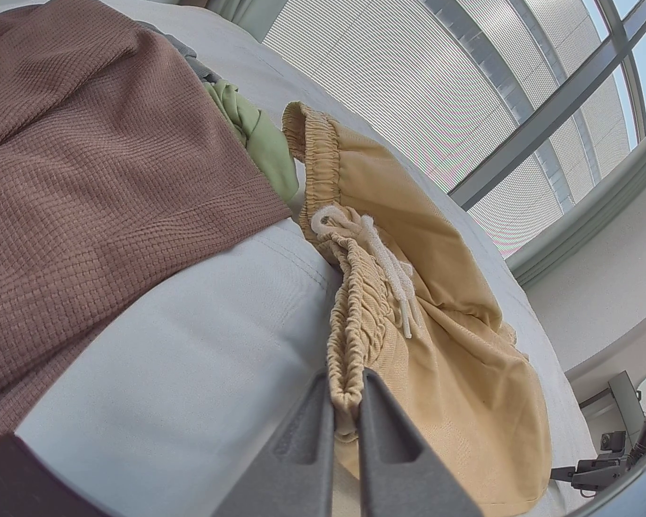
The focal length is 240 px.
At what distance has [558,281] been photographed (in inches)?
56.48

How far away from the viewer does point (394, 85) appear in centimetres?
93.3

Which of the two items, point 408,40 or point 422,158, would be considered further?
point 422,158

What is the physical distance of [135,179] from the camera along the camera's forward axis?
89 mm

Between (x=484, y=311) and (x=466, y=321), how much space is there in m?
0.021

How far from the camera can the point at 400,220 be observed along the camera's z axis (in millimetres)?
191

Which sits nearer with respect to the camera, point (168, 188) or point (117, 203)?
point (117, 203)

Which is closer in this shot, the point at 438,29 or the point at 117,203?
the point at 117,203

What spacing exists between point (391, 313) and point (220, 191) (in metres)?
0.107

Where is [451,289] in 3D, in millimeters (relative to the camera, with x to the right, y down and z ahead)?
(106, 27, 186)

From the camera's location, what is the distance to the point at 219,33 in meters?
0.458

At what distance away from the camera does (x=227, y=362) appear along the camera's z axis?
8.3 centimetres

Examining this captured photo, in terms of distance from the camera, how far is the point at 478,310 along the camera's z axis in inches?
7.62

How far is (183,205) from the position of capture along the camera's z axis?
0.102 meters

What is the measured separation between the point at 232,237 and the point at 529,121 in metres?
1.679

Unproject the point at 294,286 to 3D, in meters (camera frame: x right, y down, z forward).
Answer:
(-0.015, 0.014, 0.128)

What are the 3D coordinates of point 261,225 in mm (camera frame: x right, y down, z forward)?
(-35, -19, 136)

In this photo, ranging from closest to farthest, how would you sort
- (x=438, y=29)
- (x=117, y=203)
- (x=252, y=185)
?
1. (x=117, y=203)
2. (x=252, y=185)
3. (x=438, y=29)

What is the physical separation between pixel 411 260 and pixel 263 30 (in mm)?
1077

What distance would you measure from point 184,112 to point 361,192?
0.137 metres

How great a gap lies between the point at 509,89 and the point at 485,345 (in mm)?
1346

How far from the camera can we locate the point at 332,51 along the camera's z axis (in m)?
0.835

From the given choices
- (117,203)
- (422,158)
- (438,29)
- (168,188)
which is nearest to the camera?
(117,203)
